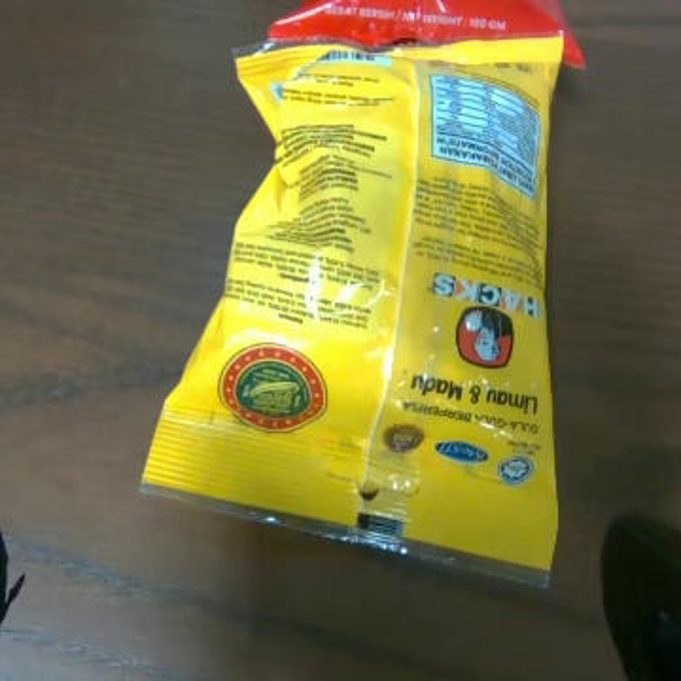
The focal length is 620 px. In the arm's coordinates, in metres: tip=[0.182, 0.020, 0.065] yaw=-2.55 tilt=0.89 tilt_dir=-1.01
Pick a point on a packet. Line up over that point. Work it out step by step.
Packet: at (358, 419)
Where the gripper would land: (287, 597)
Offset right in the picture ≈ 0.018 m
Offset up in the picture ≈ 0.042 m
Picture right, in the arm's axes = (cos(yaw), sin(yaw)) = (cos(-2.55), sin(-2.55)) = (-0.830, -0.558)
Picture up, in the arm's axes = (-sin(yaw), cos(yaw)) = (0.558, -0.830)
Move = offset right · picture right + offset up · picture up = 0.018 · (-0.830, -0.558) + 0.042 · (0.558, -0.830) = (0.008, -0.045) m
New position = tip + move = (0.182, 0.020) + (0.008, -0.045) = (0.190, -0.025) m
Length of the move = √(0.008² + (-0.045)²) = 0.046 m
Already lined up (within 0.02 m)? 0.046 ≥ 0.02, so no
